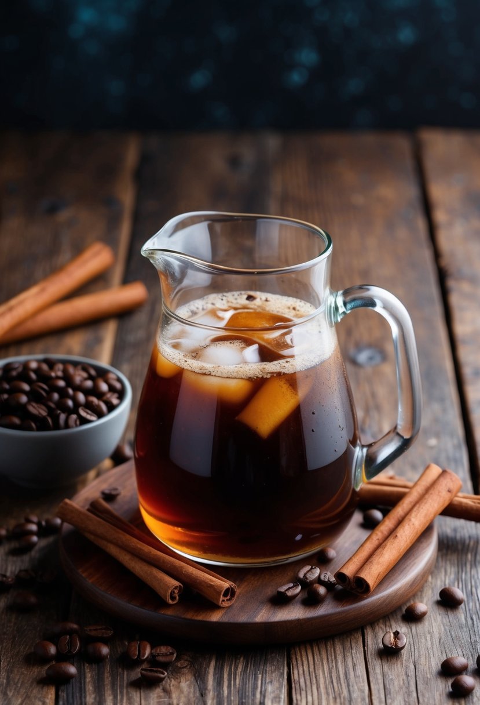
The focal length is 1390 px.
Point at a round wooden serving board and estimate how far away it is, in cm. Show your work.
Pixel: (251, 585)
Endpoints: (65, 568), (403, 602)
Span in the image = √((403 - 65)² + (602 - 568)²) = 340 px
Real span ≈ 16.4 cm
Depth = focal length · real span / span in the image = 1390 · 16.4 / 340 = 67.0 cm
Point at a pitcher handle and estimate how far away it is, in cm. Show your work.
Pixel: (404, 374)
Endpoints: (377, 286), (398, 455)
Span in the image = √((398 - 377)² + (455 - 286)²) = 170 px
Real span ≈ 8.5 cm
Depth = focal length · real span / span in the image = 1390 · 8.5 / 170 = 69.5 cm
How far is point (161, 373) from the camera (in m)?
0.690
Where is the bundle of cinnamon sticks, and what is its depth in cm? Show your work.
Pixel: (146, 554)
Endpoints: (59, 505), (231, 603)
Span in the image = √((231 - 59)² + (603 - 505)²) = 198 px
Real span ≈ 9.7 cm
Depth = focal length · real span / span in the image = 1390 · 9.7 / 198 = 68.1 cm
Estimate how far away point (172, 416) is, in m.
0.680
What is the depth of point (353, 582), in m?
0.672
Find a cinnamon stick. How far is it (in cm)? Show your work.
Pixel: (150, 554)
Endpoints: (58, 508), (234, 598)
Span in the image = √((234 - 58)² + (598 - 508)²) = 198 px
Real span ≈ 9.7 cm
Depth = focal length · real span / span in the image = 1390 · 9.7 / 198 = 68.1 cm
